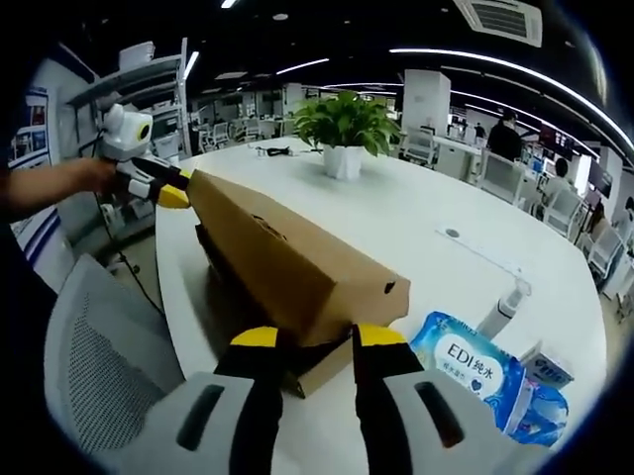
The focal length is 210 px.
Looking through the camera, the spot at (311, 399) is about 17.8 cm away.
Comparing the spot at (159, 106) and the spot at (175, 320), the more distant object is the spot at (159, 106).
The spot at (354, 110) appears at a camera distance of 60.4 cm.
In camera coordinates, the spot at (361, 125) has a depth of 61.8 cm.
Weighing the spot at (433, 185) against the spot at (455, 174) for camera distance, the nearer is the spot at (433, 185).
